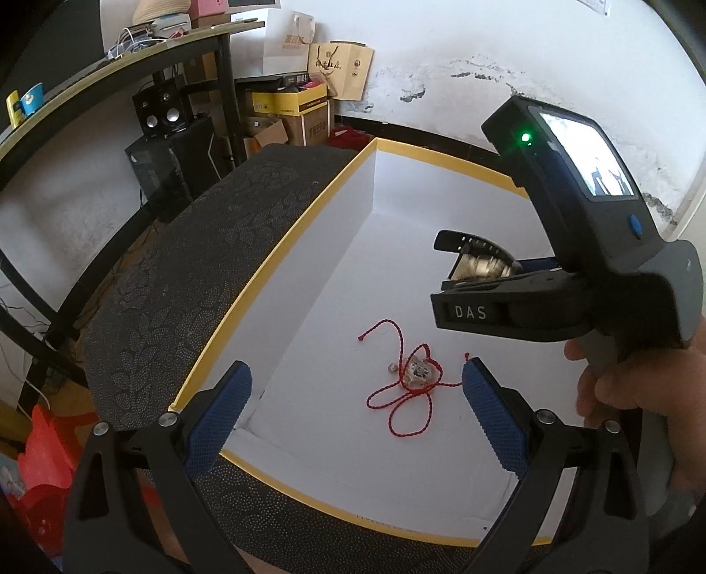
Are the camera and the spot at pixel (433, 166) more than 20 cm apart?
yes
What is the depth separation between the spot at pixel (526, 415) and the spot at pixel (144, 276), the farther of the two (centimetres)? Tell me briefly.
21.8 cm more distance.
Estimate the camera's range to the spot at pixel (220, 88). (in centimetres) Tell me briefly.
Looks like 59.3 cm.
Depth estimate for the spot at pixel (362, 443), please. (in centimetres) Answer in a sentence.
That's 19.2 cm.
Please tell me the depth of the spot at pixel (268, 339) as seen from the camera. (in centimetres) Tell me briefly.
Roughly 19.4 cm from the viewpoint.
